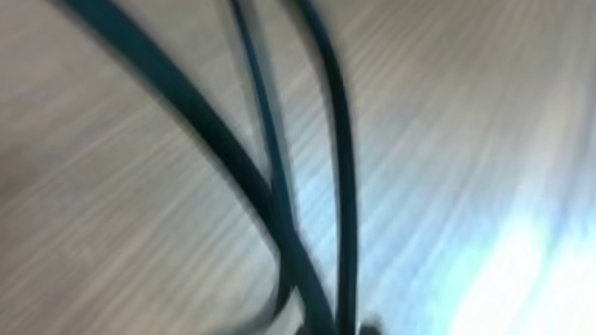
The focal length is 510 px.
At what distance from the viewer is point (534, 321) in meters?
0.197

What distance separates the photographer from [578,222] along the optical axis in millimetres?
235

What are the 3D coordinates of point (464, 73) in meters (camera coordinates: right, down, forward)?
(0.089, -0.050, 0.261)

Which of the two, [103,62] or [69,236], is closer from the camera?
[69,236]

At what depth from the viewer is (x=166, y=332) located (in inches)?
5.97

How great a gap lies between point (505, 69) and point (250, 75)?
6.00 inches

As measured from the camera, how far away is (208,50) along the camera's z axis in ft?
0.687

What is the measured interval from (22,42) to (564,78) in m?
0.279

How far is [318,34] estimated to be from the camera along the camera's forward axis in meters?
0.236

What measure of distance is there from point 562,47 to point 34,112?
0.975ft

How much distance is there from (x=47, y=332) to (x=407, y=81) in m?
0.179

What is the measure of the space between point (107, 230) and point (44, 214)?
0.018 m

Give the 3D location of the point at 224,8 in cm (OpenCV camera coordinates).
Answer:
(-3.2, -7.0, 22.4)

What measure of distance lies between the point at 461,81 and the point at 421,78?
0.085 feet

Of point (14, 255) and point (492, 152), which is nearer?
point (14, 255)

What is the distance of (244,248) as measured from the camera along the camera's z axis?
0.566 feet

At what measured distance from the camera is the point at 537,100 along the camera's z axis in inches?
10.69

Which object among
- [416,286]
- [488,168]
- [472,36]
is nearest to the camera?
[416,286]

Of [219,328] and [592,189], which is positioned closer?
[219,328]

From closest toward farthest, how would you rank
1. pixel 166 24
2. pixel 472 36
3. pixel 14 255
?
pixel 14 255 < pixel 166 24 < pixel 472 36

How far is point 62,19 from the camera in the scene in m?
0.194

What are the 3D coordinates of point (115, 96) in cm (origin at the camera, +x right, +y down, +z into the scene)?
(-6.4, -2.5, 18.5)

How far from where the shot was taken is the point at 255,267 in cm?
17.1
